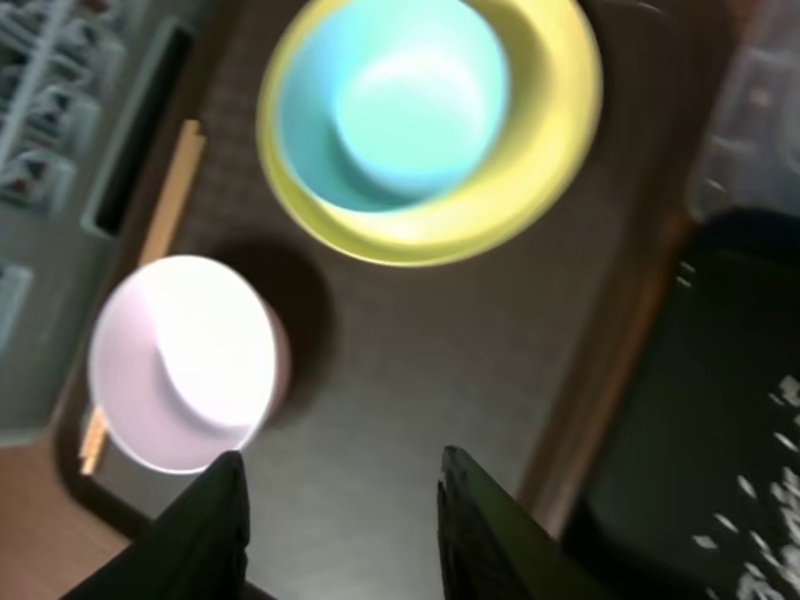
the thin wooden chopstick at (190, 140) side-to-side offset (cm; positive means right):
-9.6
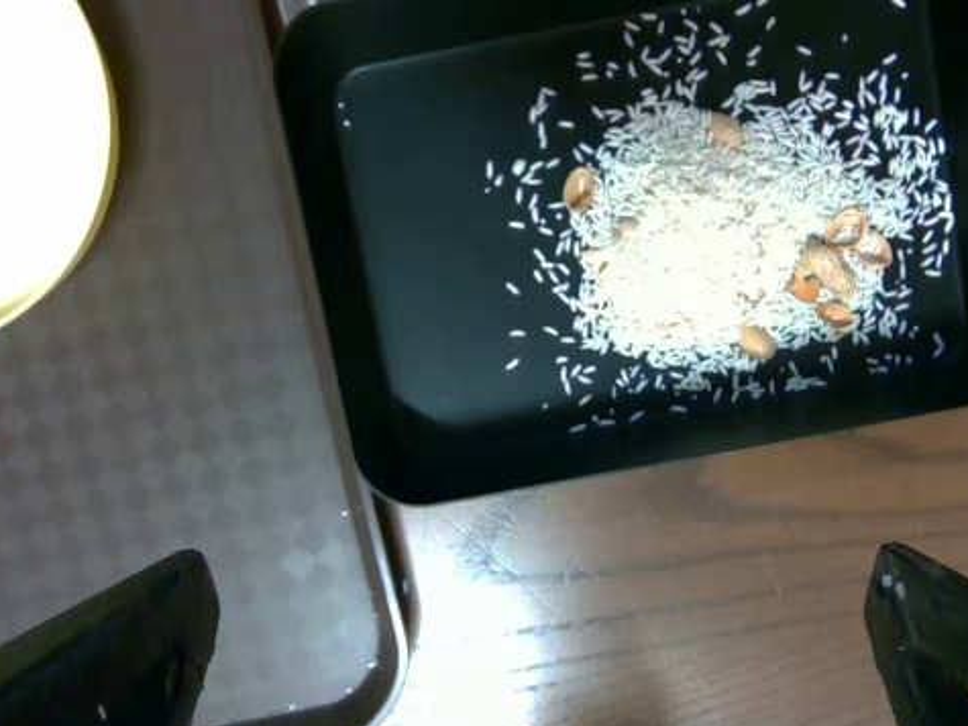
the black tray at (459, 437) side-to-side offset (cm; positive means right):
-3.1
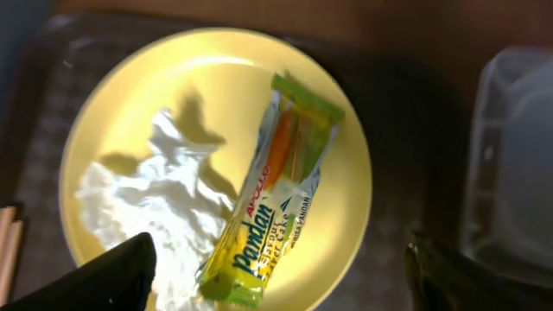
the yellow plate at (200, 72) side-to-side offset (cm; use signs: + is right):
-5.0
